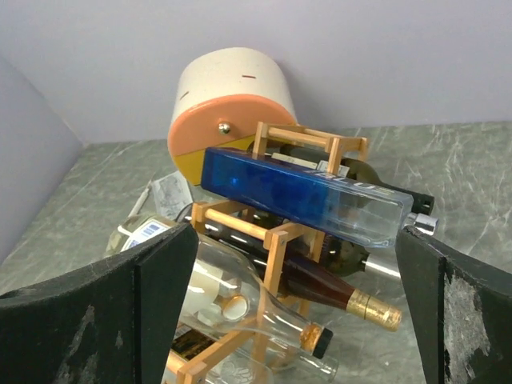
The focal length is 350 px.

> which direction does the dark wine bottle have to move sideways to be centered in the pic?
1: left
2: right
1: left
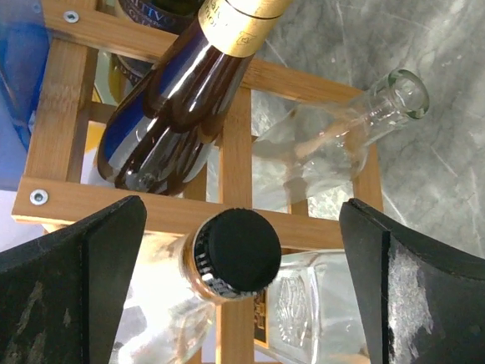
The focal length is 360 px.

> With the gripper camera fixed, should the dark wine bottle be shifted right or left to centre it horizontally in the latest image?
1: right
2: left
1: right
